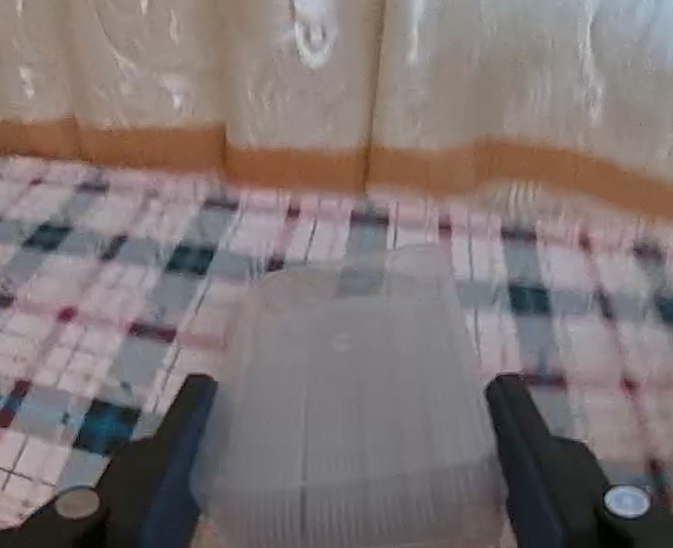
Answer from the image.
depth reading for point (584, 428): 0.220 m
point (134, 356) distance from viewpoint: 0.234 m
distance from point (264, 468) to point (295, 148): 0.261 m
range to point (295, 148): 0.334 m
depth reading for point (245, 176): 0.346 m
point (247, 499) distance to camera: 0.091 m
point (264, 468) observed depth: 0.094 m
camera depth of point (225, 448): 0.100 m
